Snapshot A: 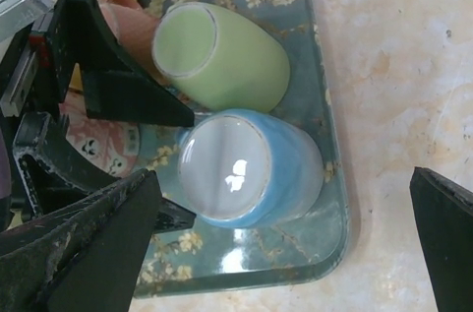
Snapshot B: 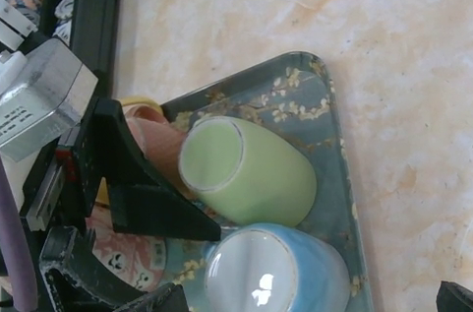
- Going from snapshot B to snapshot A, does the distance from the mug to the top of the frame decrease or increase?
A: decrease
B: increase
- A
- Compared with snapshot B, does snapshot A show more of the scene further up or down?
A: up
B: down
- B
